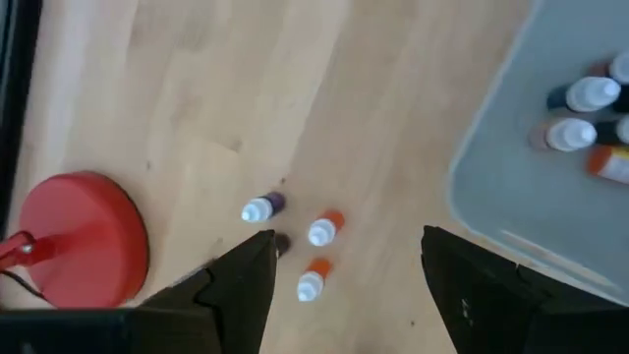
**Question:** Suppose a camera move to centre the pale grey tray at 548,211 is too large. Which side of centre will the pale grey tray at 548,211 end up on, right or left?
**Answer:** Left.

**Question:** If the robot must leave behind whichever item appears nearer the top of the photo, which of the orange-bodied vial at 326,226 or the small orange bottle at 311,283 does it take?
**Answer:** The small orange bottle.

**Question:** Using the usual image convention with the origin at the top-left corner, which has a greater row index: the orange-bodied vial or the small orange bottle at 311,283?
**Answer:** The small orange bottle.

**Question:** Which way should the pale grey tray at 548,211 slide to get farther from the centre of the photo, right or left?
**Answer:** Right.

